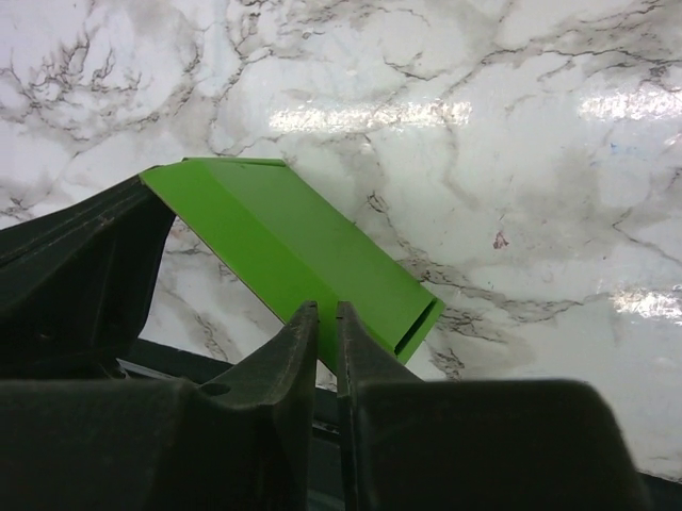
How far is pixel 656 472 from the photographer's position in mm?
202

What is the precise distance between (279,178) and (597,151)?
0.155m

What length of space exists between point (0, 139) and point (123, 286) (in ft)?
0.975

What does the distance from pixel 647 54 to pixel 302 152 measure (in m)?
0.171

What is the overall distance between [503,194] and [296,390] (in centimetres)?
15.8

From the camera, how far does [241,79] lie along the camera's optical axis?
0.255 meters

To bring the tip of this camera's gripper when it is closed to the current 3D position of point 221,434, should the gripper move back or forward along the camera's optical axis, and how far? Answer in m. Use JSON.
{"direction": "back", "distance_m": 0.104}

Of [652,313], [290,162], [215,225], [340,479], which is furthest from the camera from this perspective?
[340,479]

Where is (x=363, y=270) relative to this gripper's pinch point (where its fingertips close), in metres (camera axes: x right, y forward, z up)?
(0.016, 0.054, 0.013)

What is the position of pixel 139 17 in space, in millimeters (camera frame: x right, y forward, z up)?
(-138, 278, 161)

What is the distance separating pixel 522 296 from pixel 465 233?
4.3 centimetres

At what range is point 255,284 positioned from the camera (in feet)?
0.535

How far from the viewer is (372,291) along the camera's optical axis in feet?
0.628

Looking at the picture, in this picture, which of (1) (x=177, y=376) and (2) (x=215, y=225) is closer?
(2) (x=215, y=225)

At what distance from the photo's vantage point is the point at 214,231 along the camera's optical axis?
16.8 cm

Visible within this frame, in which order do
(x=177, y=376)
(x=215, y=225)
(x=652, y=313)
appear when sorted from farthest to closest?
(x=177, y=376) → (x=652, y=313) → (x=215, y=225)

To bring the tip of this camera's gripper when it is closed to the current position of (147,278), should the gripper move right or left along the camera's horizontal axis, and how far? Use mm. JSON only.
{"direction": "left", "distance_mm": 83}

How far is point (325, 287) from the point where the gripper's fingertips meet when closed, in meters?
0.022

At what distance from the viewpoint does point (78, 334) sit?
169 mm

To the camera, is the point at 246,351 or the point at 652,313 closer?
the point at 652,313

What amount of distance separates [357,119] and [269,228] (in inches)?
3.60

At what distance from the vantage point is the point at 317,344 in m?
0.143

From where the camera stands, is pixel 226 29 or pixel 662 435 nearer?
pixel 662 435

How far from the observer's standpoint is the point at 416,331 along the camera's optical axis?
0.192 meters

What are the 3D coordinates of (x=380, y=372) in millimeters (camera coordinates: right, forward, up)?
(8, 86, -23)

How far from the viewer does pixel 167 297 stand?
1.037ft

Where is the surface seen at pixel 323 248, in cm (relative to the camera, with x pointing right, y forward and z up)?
(-0.9, 19.5, 0.4)
